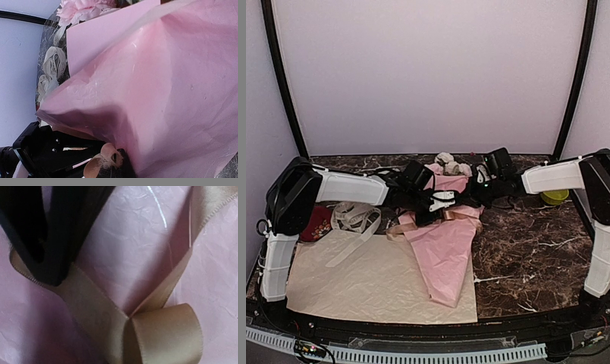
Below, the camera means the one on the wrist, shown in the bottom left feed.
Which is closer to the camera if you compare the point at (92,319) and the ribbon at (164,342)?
ribbon at (164,342)
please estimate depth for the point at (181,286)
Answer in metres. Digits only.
0.100
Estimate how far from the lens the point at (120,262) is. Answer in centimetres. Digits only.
10.8
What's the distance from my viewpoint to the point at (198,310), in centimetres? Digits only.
9.8
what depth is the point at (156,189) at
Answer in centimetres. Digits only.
10.5
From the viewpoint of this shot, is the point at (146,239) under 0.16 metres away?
Yes.
